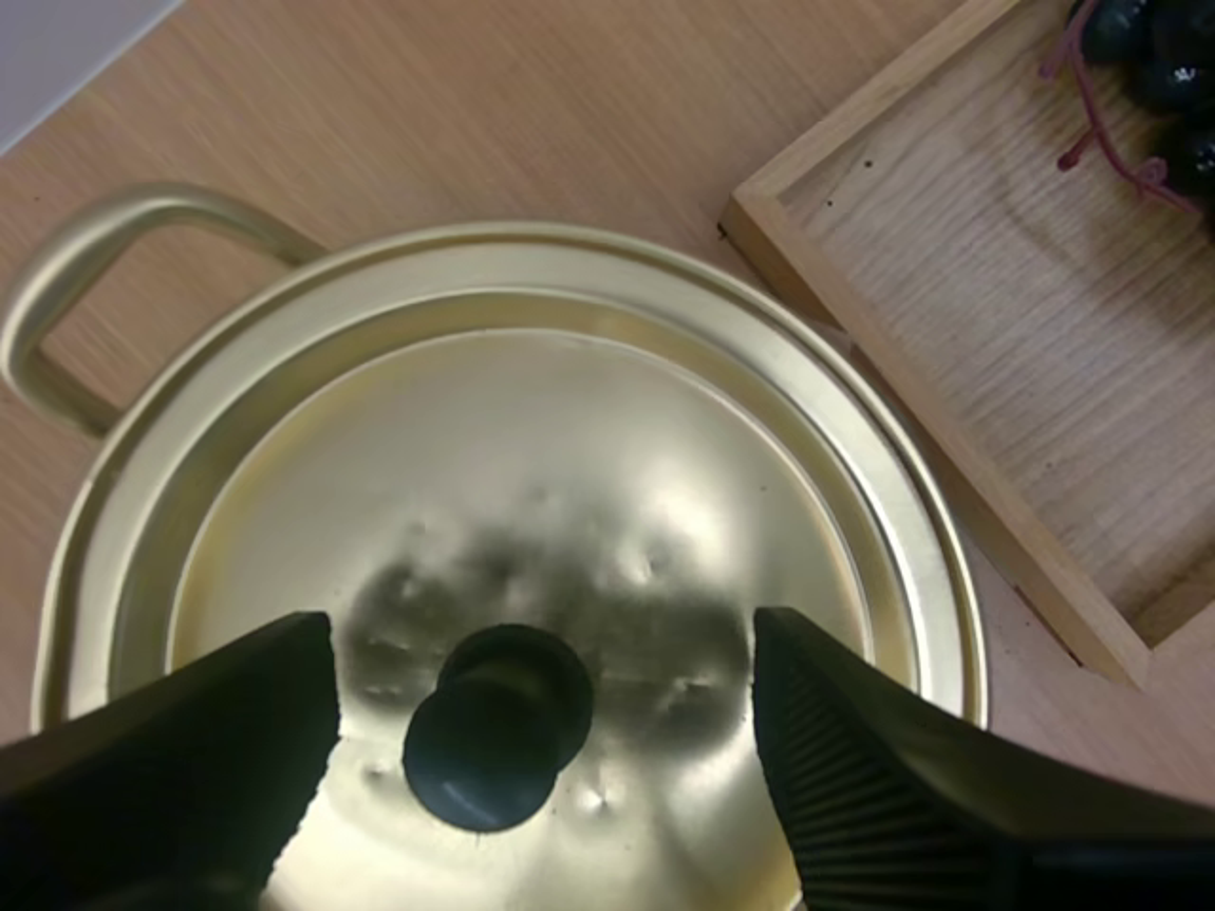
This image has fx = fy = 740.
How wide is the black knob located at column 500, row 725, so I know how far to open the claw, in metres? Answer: Approx. 0.023 metres.
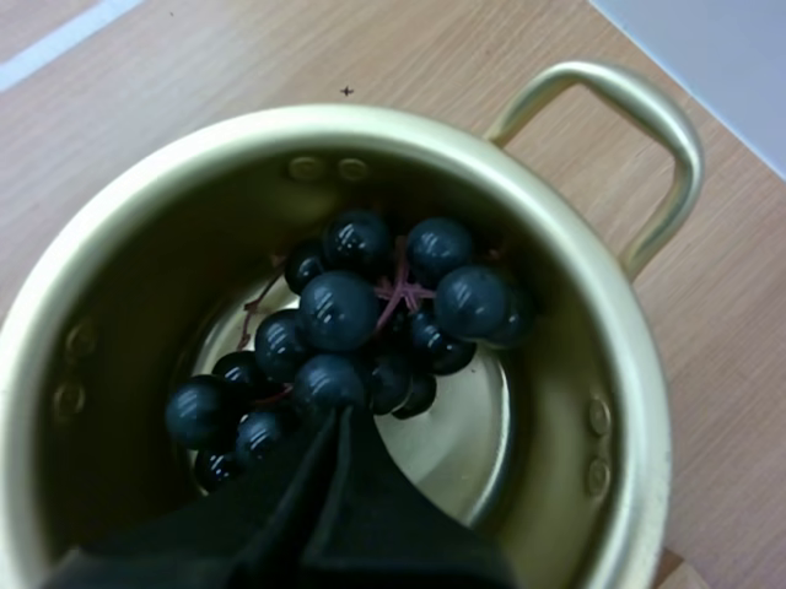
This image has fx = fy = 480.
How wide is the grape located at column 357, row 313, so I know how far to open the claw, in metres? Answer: Approx. 0.021 metres.
